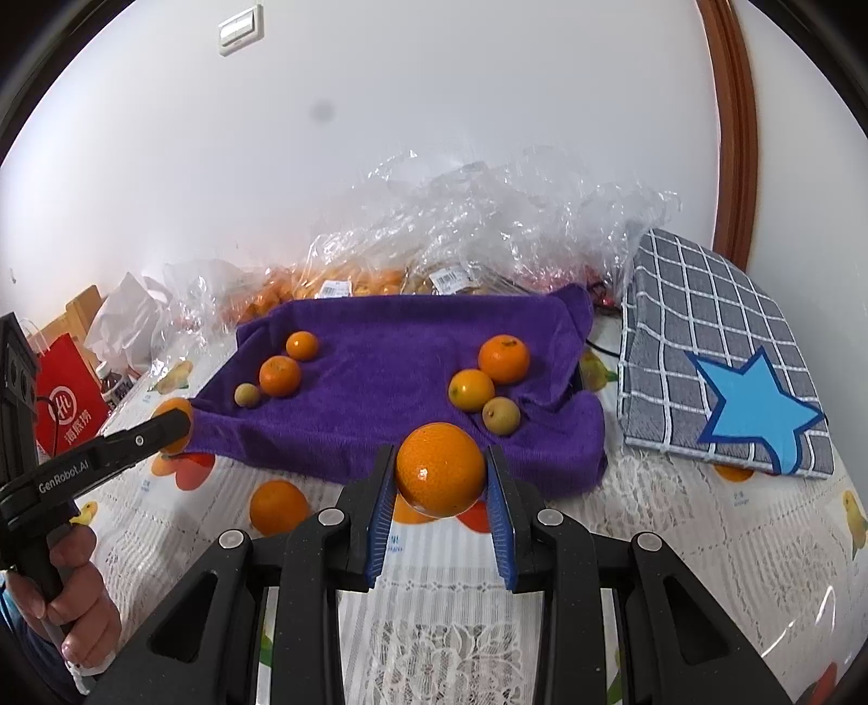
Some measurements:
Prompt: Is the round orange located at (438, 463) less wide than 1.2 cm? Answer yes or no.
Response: No

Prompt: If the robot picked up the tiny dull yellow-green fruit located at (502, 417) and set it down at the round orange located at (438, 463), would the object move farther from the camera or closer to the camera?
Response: Closer

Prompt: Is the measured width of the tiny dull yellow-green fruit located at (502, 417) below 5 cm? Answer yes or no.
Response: Yes

